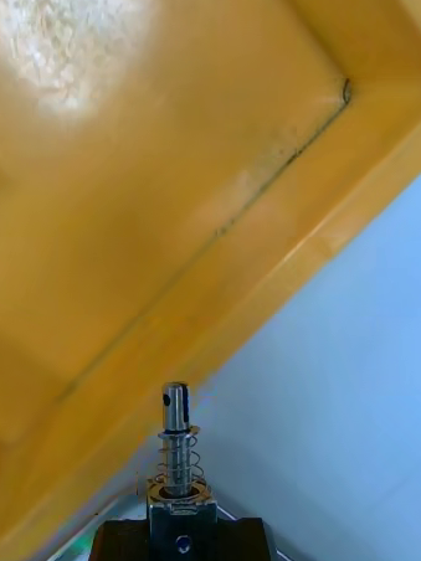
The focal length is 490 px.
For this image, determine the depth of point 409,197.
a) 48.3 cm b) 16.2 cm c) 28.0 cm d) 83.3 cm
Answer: c
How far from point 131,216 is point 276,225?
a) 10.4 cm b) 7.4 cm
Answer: b
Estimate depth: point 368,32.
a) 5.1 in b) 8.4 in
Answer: b
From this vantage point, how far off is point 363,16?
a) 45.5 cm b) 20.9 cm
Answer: b
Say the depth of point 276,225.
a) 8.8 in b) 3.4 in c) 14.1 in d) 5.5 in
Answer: a
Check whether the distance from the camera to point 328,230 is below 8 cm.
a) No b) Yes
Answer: a
